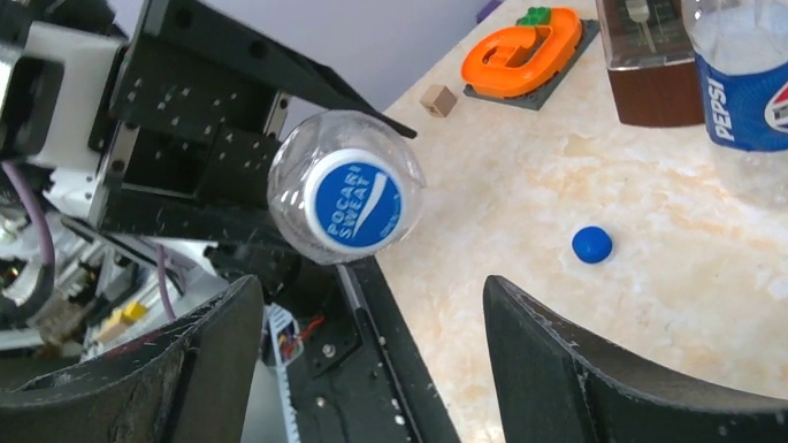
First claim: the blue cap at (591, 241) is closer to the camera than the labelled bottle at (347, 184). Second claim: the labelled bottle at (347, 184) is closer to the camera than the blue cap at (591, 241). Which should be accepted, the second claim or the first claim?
The second claim
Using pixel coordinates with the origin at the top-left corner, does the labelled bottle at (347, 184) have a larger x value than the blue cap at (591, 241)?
No
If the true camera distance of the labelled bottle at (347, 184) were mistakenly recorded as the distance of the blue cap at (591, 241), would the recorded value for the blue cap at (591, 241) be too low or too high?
Too low
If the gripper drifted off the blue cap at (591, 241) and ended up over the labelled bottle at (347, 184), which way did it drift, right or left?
Left
